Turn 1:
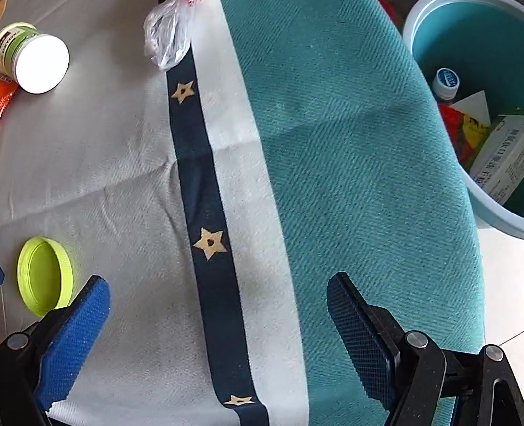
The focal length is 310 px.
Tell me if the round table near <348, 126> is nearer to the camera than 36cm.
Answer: Yep.
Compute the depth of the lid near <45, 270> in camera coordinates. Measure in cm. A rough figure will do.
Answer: Around 17cm.
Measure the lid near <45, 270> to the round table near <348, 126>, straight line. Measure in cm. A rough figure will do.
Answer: Around 21cm.
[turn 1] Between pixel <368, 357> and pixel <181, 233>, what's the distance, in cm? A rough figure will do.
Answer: Around 11cm.
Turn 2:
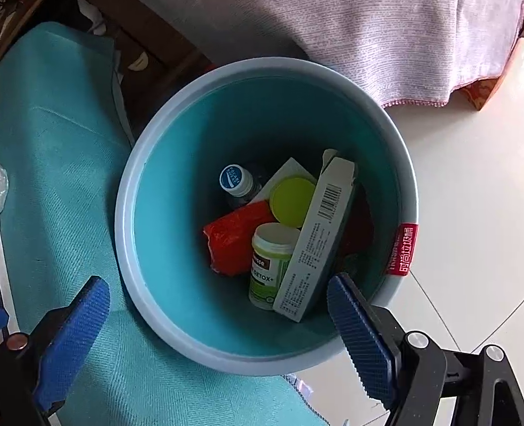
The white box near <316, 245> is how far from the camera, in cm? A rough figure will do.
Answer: Around 27cm.
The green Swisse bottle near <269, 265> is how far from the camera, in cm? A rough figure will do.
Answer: Around 31cm.
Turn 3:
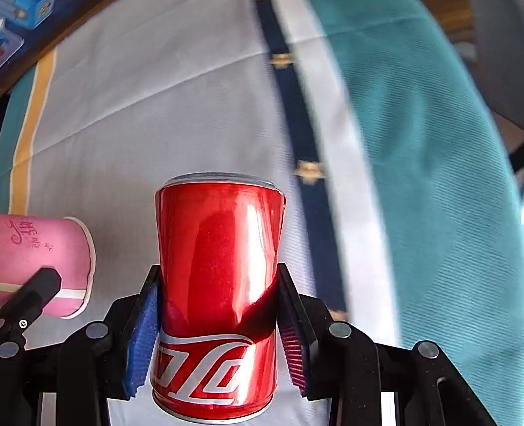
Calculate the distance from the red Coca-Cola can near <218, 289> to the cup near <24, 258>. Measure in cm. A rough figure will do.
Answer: Around 12cm.
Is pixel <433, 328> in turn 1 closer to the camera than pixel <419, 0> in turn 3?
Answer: Yep.
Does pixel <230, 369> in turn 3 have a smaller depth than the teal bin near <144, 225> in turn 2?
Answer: Yep.
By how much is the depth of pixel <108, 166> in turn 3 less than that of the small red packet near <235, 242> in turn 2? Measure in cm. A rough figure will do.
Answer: 8cm.
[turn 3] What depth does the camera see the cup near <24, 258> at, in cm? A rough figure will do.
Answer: Around 13cm.
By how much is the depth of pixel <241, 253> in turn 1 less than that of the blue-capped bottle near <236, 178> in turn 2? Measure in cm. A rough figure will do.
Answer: 16cm.
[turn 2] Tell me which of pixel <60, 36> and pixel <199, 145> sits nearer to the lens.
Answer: Pixel <199, 145>.
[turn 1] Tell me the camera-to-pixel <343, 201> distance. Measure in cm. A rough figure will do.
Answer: Around 14cm.
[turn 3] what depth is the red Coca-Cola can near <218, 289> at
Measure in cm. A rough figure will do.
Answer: Around 10cm.
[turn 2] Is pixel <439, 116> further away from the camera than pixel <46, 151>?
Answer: Yep.
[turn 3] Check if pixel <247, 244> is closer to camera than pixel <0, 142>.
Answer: Yep.
